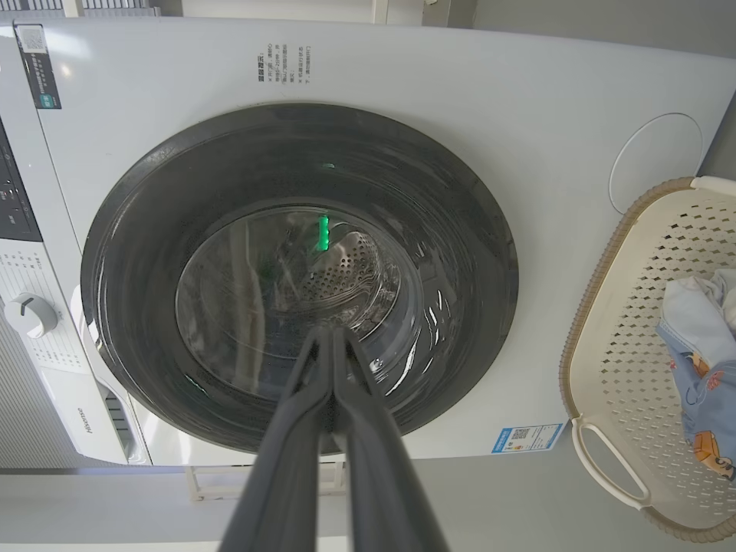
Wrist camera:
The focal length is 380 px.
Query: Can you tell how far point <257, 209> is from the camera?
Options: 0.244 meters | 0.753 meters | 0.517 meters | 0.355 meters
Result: 0.355 meters
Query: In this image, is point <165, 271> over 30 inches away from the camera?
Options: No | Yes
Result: No
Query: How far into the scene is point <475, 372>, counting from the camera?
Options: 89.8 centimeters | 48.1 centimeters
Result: 48.1 centimeters
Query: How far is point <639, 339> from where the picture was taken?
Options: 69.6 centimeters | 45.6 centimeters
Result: 45.6 centimeters
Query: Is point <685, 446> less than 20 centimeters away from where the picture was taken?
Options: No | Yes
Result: No
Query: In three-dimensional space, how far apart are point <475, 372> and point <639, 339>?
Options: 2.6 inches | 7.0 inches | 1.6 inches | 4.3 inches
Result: 7.0 inches
